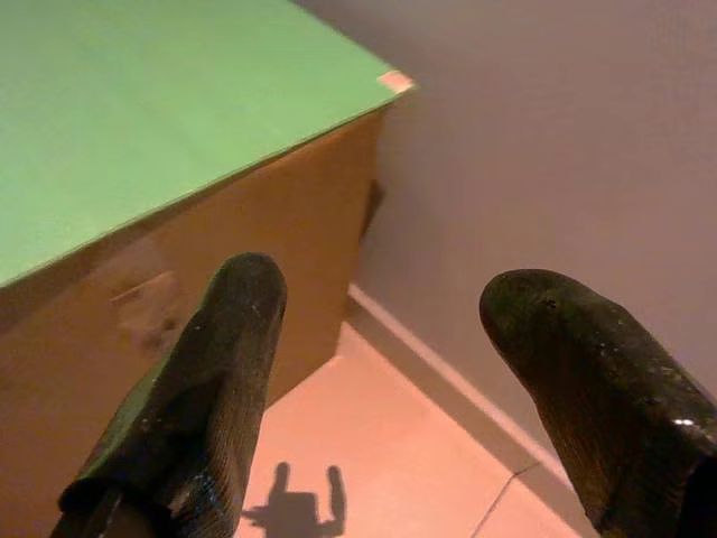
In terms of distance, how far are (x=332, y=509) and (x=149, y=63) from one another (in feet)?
2.07

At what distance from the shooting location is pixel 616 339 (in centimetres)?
6.7

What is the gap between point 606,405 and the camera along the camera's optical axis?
0.07 m

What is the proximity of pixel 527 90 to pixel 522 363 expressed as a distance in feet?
1.22

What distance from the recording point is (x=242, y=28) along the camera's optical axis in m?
0.44

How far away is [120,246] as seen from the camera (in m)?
0.29

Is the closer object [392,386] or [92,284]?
[92,284]

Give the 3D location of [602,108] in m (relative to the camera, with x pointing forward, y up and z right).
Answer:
(0.362, 0.125, 0.195)

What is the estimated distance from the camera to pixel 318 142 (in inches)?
14.52

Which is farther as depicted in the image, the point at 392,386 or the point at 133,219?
the point at 392,386

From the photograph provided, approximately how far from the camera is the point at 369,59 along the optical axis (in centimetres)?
44.0

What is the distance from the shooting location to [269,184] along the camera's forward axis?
1.176 feet

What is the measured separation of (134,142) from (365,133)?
19.1cm

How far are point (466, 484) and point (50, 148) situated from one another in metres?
0.70

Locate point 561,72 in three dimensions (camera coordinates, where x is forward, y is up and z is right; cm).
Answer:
(36.9, 15.7, 16.6)

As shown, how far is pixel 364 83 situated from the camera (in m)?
0.41

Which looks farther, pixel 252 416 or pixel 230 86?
pixel 230 86

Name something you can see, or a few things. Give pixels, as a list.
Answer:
- tiled floor (371, 447)
